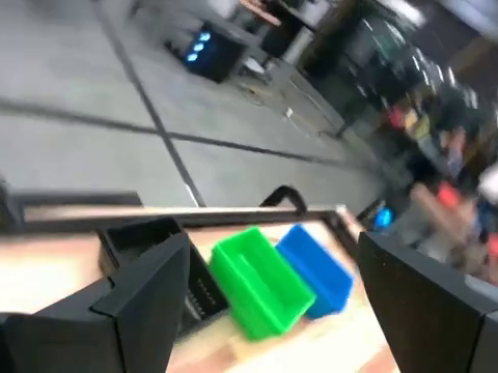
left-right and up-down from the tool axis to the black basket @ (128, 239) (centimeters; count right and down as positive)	-16.4, 16.0
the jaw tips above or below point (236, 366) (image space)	above
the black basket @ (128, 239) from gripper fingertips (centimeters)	37.7
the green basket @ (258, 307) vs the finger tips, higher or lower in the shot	lower
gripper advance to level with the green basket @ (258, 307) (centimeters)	27.7
